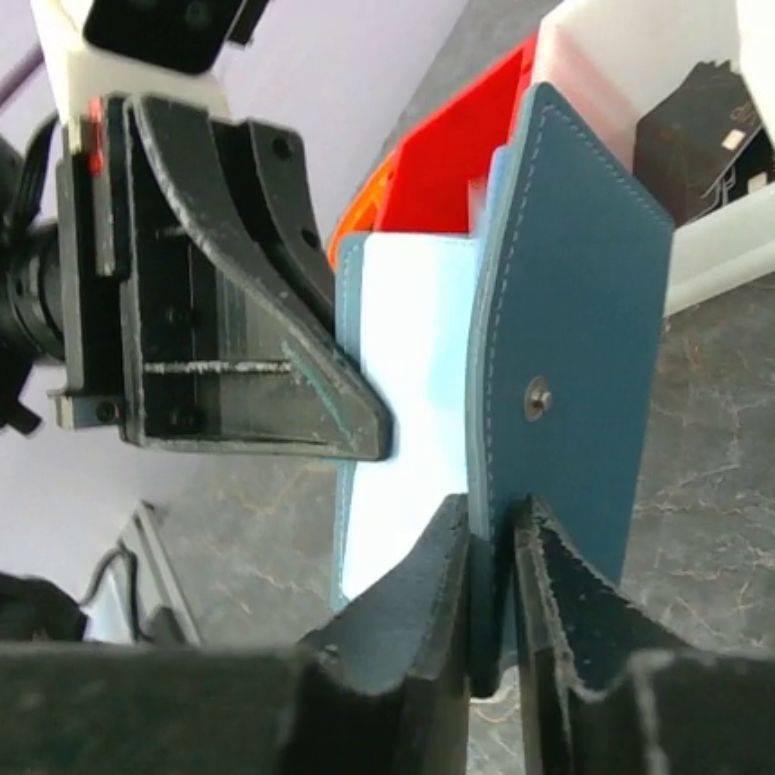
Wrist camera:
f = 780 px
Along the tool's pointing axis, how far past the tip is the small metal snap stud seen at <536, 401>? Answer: 0.8 centimetres forward.
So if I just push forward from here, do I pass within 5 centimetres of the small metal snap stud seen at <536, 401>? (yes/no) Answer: Yes
